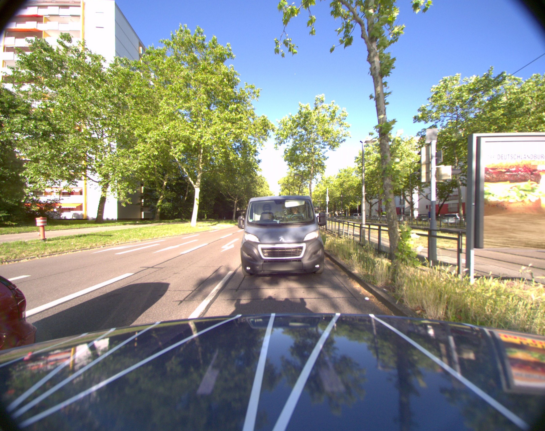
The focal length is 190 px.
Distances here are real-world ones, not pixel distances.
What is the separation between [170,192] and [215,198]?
1762 centimetres

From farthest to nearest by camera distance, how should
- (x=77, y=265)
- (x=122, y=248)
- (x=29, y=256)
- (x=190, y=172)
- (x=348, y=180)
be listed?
1. (x=348, y=180)
2. (x=190, y=172)
3. (x=122, y=248)
4. (x=29, y=256)
5. (x=77, y=265)

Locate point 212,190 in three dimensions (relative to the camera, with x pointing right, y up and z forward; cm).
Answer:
(-1718, 757, 5356)

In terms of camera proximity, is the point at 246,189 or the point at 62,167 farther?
the point at 246,189

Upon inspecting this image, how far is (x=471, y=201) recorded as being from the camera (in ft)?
10.6

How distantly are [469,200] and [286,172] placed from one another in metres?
24.6

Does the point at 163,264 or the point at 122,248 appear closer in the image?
the point at 163,264

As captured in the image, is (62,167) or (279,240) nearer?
(279,240)

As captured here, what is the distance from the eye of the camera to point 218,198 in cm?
5406

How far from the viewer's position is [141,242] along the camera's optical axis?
13.0 meters

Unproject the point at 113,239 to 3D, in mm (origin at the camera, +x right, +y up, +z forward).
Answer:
(-10411, -1397, 12433)

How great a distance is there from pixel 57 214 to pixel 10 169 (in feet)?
19.3

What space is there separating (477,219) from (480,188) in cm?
51

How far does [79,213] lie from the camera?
33781mm

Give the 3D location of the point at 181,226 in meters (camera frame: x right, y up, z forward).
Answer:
(-10.22, -1.00, 21.19)

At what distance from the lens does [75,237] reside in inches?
460

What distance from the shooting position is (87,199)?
3447 cm

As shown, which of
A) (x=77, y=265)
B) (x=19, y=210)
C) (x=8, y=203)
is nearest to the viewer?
(x=77, y=265)

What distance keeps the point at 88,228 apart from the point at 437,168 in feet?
79.5

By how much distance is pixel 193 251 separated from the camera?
31.8 ft

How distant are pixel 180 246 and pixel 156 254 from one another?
2.25m

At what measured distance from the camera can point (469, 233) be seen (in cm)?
326

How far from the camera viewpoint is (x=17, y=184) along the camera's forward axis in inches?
561
